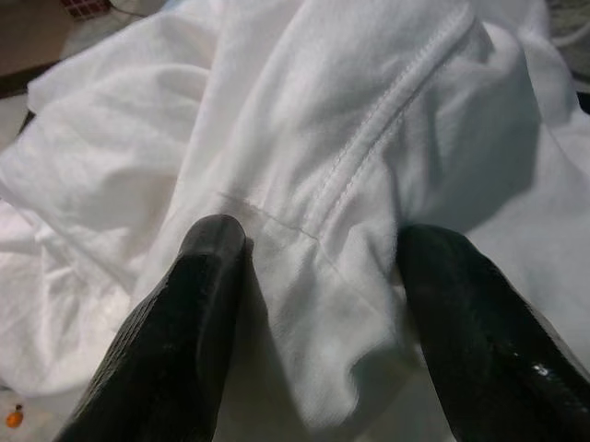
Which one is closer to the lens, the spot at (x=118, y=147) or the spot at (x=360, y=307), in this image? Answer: the spot at (x=360, y=307)
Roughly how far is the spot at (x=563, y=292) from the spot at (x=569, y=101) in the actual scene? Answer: 8 centimetres
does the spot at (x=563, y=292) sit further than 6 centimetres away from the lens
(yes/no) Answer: yes
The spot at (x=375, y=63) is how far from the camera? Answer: 10 centimetres
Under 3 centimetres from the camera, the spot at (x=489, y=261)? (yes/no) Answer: no
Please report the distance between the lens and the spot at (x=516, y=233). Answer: 11 centimetres
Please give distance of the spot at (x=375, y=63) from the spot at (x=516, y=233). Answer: 6 centimetres
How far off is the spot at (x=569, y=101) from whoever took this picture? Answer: 14 centimetres
